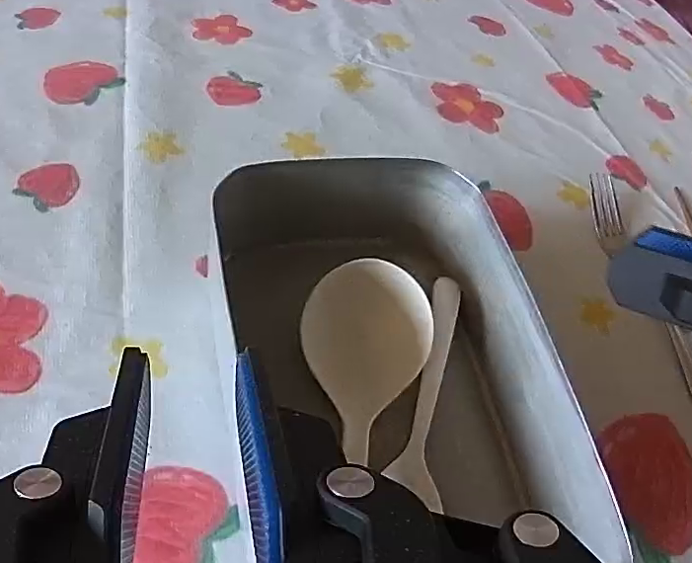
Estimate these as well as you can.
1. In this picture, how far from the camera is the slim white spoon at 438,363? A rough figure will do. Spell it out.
twenty-six centimetres
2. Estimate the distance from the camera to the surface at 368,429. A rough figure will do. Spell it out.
twenty-four centimetres
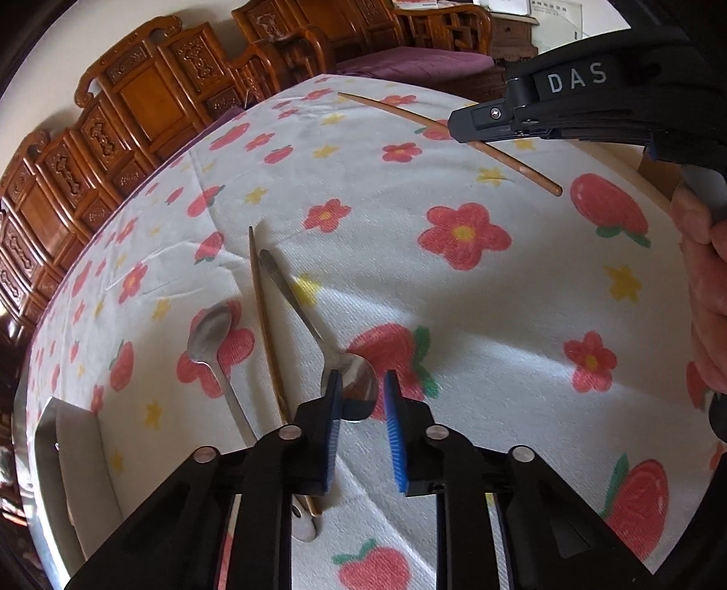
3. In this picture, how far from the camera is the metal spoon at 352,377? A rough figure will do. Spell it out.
twelve centimetres
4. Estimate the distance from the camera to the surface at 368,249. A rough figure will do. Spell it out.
eighteen centimetres
